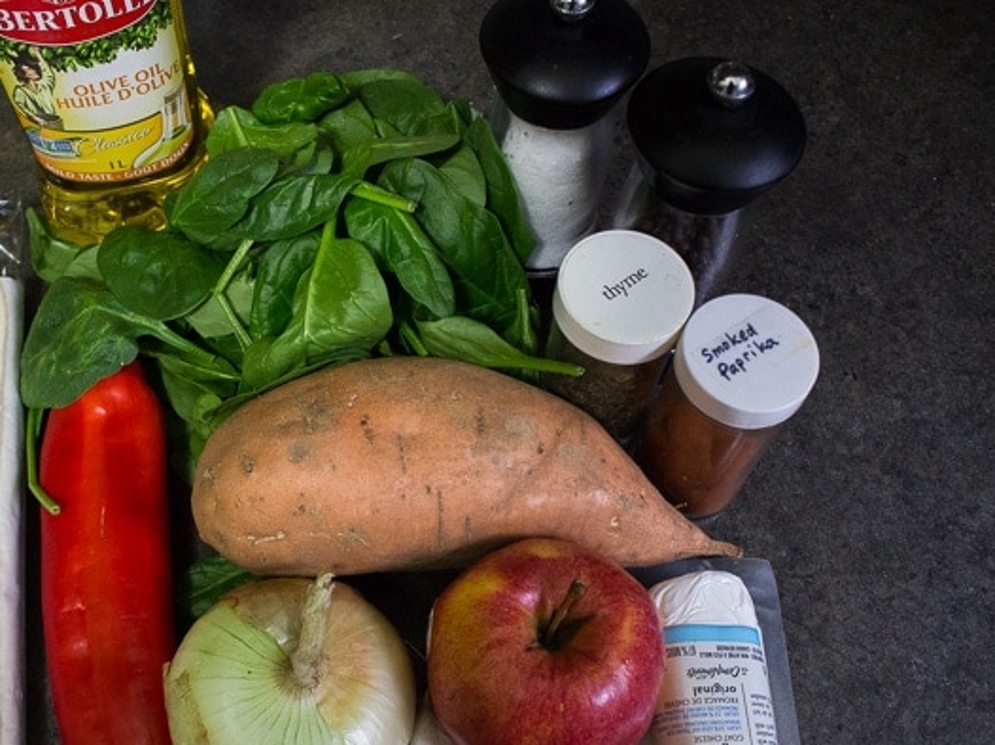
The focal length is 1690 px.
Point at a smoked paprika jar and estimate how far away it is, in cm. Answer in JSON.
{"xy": [725, 399], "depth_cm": 55.1}
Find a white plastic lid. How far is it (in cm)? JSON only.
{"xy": [746, 362], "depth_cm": 55.7}
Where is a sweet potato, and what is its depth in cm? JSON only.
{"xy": [422, 475], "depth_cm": 56.9}
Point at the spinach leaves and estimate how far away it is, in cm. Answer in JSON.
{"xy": [301, 256], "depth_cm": 59.6}
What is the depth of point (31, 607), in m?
0.626
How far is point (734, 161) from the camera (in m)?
0.545
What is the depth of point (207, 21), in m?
0.771
